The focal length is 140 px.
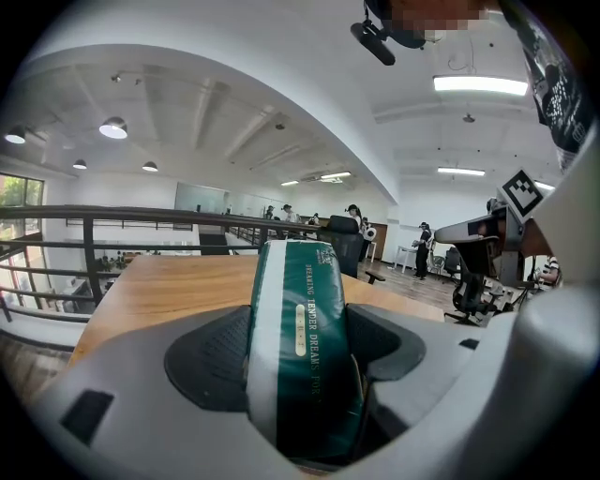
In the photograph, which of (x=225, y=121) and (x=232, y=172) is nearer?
(x=225, y=121)

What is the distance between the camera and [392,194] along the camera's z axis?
136.07 inches

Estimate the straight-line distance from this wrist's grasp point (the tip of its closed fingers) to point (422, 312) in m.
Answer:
0.601

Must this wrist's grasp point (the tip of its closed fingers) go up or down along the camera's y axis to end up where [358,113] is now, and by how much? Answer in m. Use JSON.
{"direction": "up", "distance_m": 2.162}

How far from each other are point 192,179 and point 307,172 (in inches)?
189.84

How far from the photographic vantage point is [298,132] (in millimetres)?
3345

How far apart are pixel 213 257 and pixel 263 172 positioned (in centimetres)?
642.6

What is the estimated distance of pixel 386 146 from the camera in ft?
9.432

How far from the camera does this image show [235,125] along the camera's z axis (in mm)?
3269

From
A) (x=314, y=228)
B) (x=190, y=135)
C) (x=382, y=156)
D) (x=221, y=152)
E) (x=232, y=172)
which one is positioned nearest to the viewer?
(x=314, y=228)

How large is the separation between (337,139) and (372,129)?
1.522m

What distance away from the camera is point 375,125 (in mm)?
2318

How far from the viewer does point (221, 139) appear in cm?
398.6

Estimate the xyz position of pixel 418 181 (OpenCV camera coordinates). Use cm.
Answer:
(401.5, -189.6, 374.2)

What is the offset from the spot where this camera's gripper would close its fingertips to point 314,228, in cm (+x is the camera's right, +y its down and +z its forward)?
(15.6, -15.4, 137.9)

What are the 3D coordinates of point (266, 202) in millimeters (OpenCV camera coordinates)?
(-1447, -1605, 6168)

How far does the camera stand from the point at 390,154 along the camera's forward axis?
3.138 m

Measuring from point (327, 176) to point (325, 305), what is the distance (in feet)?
16.809

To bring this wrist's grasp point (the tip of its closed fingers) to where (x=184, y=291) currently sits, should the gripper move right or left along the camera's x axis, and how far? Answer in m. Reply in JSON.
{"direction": "left", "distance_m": 0.365}

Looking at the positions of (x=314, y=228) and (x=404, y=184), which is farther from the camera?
(x=404, y=184)

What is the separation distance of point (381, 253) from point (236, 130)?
21.107ft

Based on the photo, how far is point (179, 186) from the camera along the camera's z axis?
455.9 centimetres

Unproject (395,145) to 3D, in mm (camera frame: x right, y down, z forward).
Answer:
(2611, -2503, 3012)

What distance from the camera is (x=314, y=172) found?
5.569 m

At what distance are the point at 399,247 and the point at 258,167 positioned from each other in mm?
6404

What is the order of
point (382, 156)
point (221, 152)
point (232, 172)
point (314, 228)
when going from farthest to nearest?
point (232, 172)
point (221, 152)
point (382, 156)
point (314, 228)

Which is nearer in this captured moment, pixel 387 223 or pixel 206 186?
pixel 387 223
